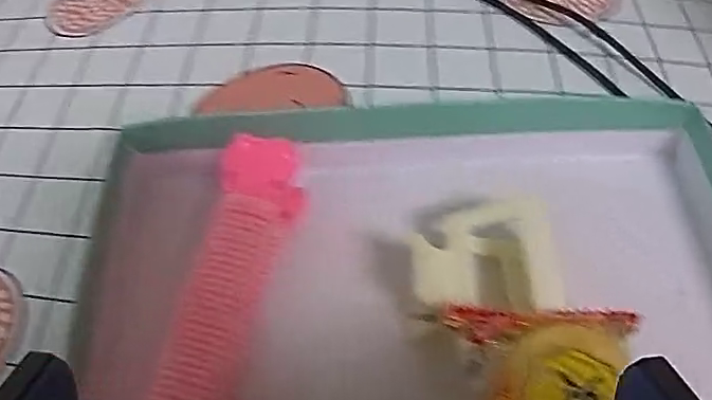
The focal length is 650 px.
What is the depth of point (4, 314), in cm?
22.5
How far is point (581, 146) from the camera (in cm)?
25.1
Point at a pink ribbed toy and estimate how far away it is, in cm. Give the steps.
Pixel: (260, 206)
Opposite edges: (190, 274), (262, 297)
Size in the image = sqrt((262 - 190)^2 + (297 - 274)^2) = 76 px
Physical size ≈ 2.4 cm
Depth = focal length * physical size / size in the image = 650 * 2.4 / 76 = 20.5 cm
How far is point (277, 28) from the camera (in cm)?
32.4
